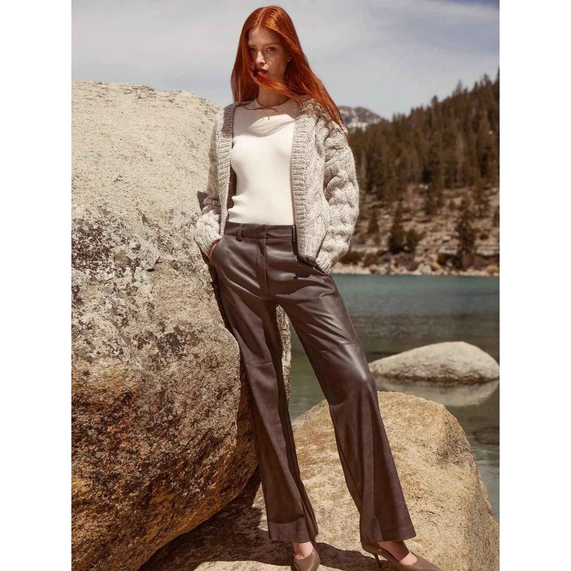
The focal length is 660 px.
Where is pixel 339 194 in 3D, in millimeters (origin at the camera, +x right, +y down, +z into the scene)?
(216, -367, 2641)

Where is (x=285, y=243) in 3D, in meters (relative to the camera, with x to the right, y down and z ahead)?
(0.00, -0.16, 2.56)

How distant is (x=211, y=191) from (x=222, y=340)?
67 cm

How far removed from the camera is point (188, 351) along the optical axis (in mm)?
2484

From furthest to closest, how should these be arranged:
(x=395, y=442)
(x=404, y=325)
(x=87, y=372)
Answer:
(x=404, y=325)
(x=395, y=442)
(x=87, y=372)

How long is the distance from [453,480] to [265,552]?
3.68ft

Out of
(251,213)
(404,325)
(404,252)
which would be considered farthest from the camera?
(404,252)

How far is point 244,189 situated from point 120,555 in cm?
152

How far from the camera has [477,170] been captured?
5541 cm

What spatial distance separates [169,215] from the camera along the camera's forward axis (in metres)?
2.70

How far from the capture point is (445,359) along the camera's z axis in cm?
957

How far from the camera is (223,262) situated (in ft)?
8.66

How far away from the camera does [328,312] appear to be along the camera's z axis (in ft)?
8.23

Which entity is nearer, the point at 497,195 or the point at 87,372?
the point at 87,372

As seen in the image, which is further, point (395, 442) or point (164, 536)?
point (395, 442)

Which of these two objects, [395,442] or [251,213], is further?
[395,442]

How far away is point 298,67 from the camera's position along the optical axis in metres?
2.67

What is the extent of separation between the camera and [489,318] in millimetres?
19375

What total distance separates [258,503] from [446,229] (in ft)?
163

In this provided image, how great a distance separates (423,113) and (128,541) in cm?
6711

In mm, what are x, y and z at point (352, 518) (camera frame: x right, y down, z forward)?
(312, 1086, 3053)

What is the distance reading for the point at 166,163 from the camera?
2963mm

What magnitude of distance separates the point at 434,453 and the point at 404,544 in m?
0.97
